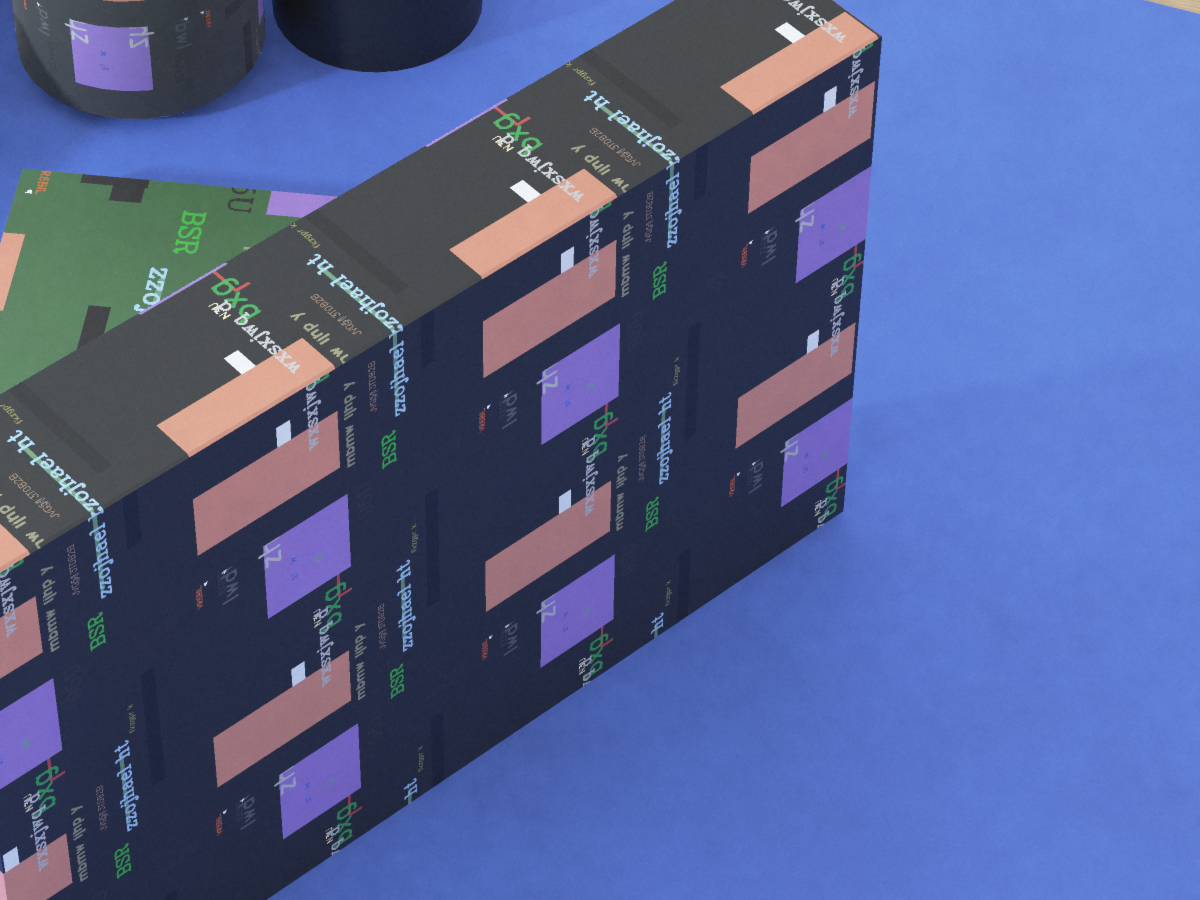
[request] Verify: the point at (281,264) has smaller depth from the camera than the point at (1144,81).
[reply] Yep.
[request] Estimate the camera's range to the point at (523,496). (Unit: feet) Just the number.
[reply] 4.1
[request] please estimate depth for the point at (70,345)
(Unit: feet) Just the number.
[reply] 4.6
